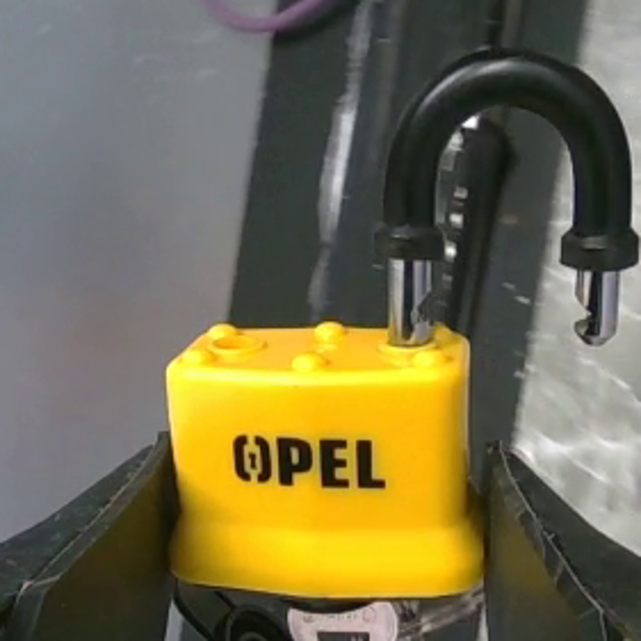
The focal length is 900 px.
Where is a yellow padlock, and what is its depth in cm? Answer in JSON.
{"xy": [320, 441], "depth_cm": 12.5}
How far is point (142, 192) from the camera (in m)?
0.481
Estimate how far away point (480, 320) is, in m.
0.378
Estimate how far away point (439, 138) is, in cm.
12.1
